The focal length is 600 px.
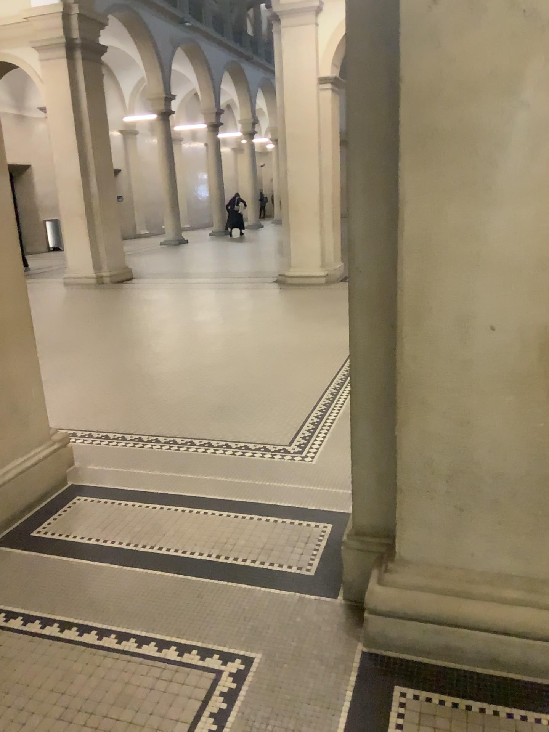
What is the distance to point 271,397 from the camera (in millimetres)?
4539

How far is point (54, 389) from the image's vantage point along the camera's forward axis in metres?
4.78

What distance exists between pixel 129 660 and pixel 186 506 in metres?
1.05

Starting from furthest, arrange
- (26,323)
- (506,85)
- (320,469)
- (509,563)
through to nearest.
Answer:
(320,469) > (26,323) > (509,563) > (506,85)

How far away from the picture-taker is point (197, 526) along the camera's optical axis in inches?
112

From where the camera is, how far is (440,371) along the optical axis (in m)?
1.83

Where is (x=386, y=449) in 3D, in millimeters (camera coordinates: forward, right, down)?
(2137, 399, 322)

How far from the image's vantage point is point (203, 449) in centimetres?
370

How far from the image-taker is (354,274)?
2.05 m

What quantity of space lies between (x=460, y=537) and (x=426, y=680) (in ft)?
1.50

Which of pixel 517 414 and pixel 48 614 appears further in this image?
pixel 48 614

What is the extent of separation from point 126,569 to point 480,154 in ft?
6.78

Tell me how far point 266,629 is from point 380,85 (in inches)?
72.7

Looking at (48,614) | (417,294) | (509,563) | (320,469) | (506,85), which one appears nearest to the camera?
(506,85)

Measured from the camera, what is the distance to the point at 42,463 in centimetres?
317

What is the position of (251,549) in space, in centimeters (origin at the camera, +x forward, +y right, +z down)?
(265, -9, 84)

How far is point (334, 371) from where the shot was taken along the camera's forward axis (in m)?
4.94

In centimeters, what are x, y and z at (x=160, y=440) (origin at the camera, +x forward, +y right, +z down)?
(383, -72, 52)

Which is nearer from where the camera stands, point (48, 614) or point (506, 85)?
point (506, 85)

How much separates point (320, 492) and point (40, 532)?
138 centimetres

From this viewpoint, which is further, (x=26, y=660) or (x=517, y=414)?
(x=26, y=660)

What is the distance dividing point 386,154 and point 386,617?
59.3 inches

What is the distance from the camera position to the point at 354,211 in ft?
6.60
